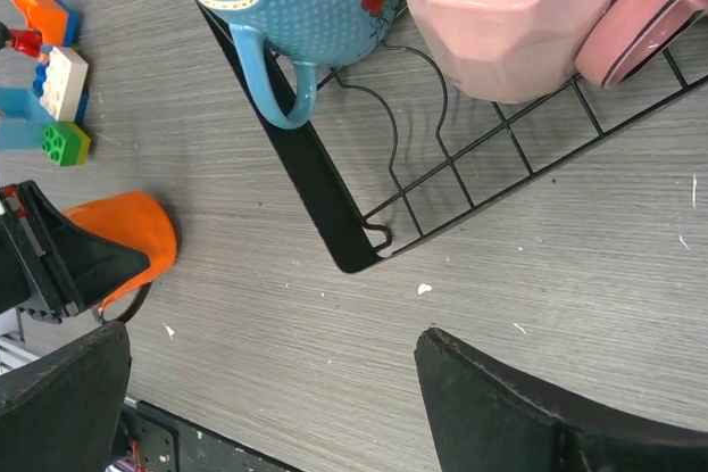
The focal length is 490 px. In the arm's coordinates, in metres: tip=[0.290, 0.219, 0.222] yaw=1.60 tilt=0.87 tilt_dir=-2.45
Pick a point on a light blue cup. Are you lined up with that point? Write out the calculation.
Light blue cup: pixel (322, 33)
Going straight down, the gripper lands at: (469, 247)
Offset right in the image: about -0.061 m
Offset up in the image: about 0.119 m
Image right, in the arm's axes = (cos(yaw), sin(yaw)) = (cos(1.60), sin(1.60)) = (-0.029, 1.000)
Image up, in the arm's axes = (-sin(yaw), cos(yaw)) = (-1.000, -0.029)
Move = offset right * image right + offset up * image up = -0.061 * (-0.029, 1.000) + 0.119 * (-1.000, -0.029) = (-0.117, -0.064) m
Goal = tip + move = (0.290, 0.219) + (-0.117, -0.064) = (0.173, 0.155) m
Distance to move = sqrt((-0.117)^2 + (-0.064)^2) = 0.133 m
Lined up (within 0.02 m)? 0.133 >= 0.02, so no
